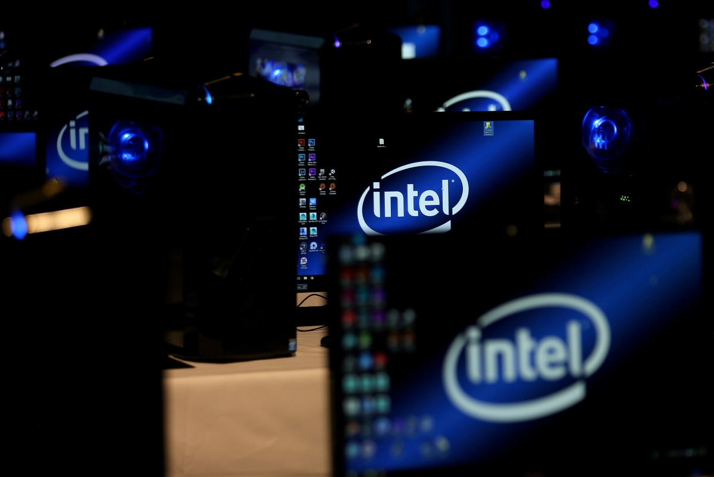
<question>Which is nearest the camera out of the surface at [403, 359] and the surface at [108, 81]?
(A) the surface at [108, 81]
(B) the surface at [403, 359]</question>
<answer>B</answer>
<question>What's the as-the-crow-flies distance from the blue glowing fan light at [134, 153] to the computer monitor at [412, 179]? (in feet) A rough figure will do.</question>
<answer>2 ft.</answer>
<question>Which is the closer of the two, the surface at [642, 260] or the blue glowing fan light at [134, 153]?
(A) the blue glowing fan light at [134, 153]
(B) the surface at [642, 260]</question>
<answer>B</answer>
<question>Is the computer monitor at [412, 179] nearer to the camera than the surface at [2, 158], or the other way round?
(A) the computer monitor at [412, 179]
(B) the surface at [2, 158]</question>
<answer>A</answer>
